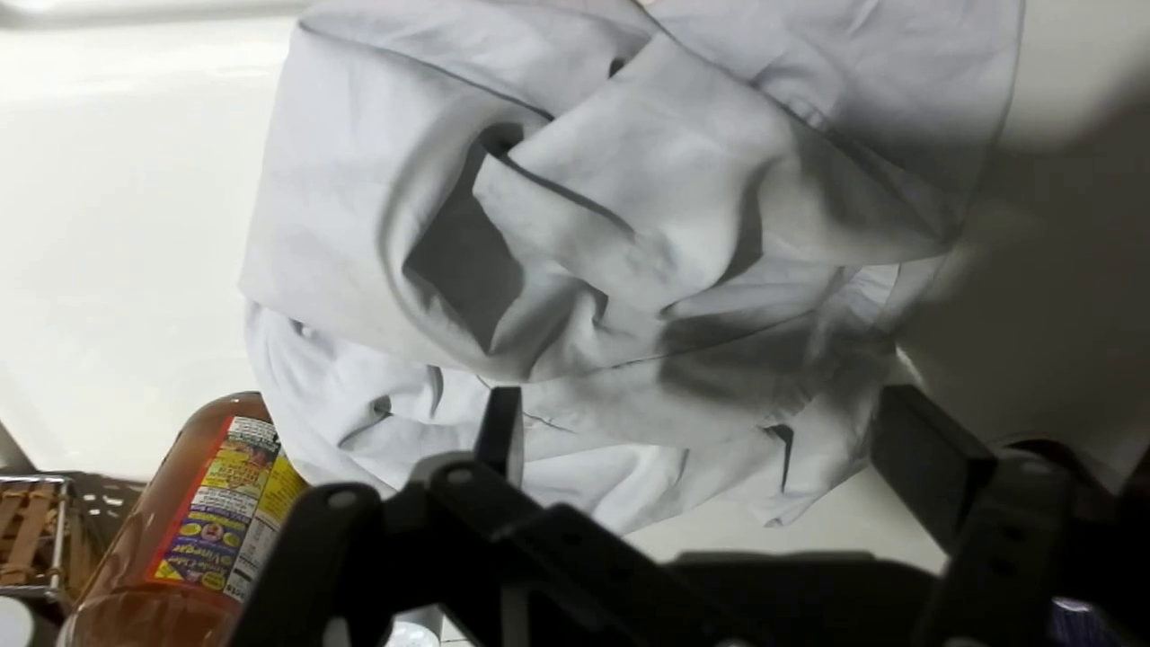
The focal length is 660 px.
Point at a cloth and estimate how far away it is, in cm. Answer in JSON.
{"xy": [613, 199], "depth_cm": 22.5}
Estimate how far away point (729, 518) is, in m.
0.436
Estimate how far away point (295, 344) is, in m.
0.284
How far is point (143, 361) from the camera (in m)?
0.341
